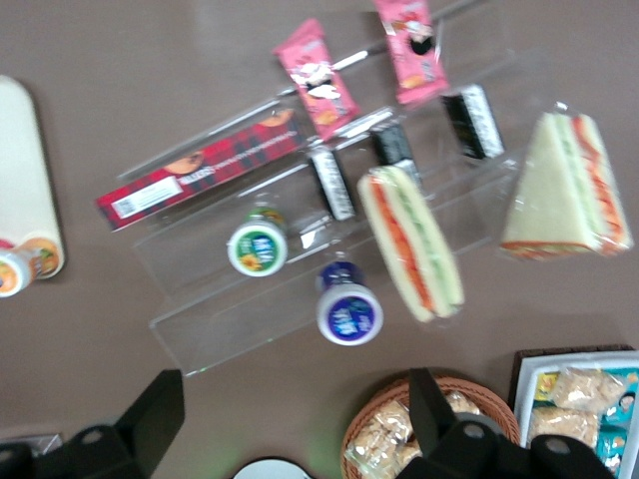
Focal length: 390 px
If the robot picked up the sandwich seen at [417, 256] and carried it over to the red tartan biscuit box seen at [270, 140], would it move up or down in the image?

up

quick one: does the sandwich move right or left to get to the red tartan biscuit box seen at [270, 140]?

left

Is the sandwich narrow enough to grasp if the fingers open to 2.2 cm? (Y/N)

N

At a 8 cm opening, is the red tartan biscuit box seen at [270, 140] too wide for the gripper fingers? (Y/N)

N

